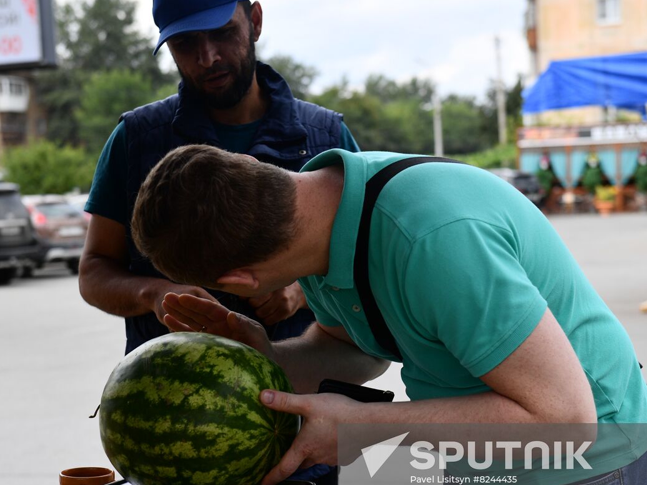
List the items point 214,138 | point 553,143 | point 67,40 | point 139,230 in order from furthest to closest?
point 67,40 → point 553,143 → point 214,138 → point 139,230

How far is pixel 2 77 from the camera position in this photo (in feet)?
202

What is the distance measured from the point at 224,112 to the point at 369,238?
1.25 m

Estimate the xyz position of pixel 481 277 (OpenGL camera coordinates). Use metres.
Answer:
(0.27, -0.06, -1.51)

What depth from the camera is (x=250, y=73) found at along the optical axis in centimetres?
273

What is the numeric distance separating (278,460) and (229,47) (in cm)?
135

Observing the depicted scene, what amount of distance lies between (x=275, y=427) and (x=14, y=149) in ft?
153

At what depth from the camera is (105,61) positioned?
226 feet

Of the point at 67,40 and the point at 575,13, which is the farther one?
the point at 67,40

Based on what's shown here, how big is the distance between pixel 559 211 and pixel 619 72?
2826cm

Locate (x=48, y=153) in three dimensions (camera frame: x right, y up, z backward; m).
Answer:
(-13.07, 4.23, -42.13)

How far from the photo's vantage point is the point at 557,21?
41.9 meters

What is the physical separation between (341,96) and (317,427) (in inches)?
3026

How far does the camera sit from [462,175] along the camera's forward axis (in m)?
1.67

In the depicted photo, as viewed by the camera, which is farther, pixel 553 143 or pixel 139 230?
pixel 553 143

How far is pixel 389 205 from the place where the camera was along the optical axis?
1.65 metres

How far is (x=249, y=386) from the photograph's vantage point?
67.3 inches

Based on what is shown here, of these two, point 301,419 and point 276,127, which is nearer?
point 301,419

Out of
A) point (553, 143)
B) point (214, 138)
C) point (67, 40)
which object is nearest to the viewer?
point (214, 138)

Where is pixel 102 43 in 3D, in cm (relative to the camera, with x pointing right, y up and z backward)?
(-1711, 1544, -6900)

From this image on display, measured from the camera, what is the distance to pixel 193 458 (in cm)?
163

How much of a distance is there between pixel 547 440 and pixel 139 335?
1489mm

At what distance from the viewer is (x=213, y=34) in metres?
2.60
